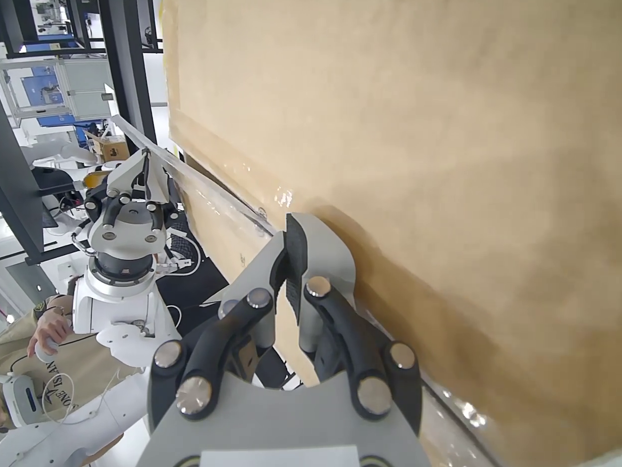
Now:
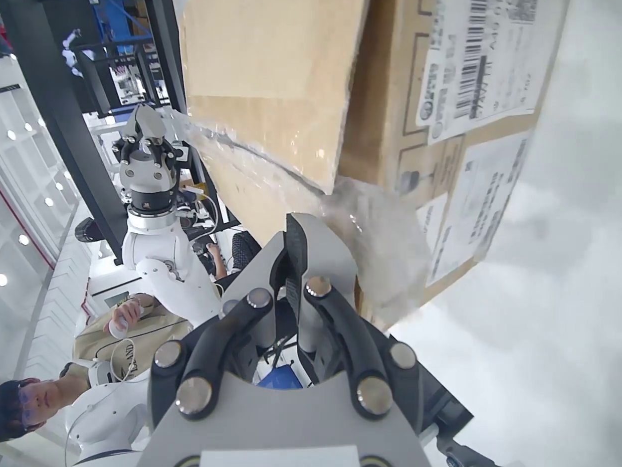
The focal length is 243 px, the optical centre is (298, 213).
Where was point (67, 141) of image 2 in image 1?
out of view
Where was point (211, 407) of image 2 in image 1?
on the gripper
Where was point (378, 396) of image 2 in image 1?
on the gripper
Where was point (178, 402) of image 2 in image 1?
on the gripper
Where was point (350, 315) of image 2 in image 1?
on the gripper
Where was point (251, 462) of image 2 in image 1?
on the gripper
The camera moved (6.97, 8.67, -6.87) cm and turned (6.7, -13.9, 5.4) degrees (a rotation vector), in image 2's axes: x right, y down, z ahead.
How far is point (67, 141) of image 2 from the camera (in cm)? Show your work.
Same point in image 1: out of view, so can't triangulate
Estimated depth ≈ 57.2 cm
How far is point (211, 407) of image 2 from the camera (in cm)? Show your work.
Same point in image 1: it moves with the camera, so can't triangulate
Estimated depth ≈ 5.3 cm
